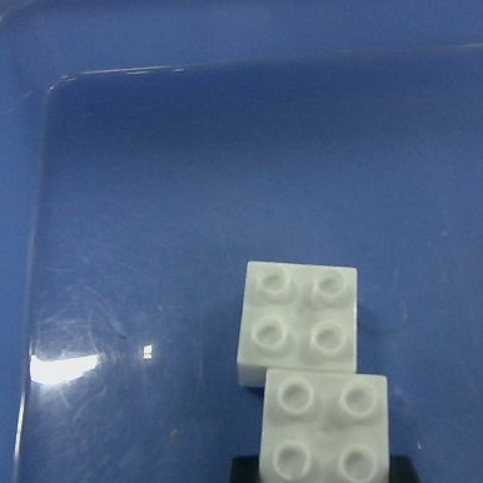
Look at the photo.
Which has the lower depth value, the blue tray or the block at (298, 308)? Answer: block
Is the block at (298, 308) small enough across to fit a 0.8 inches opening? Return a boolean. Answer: False
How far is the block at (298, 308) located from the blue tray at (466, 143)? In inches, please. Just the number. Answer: 4.1
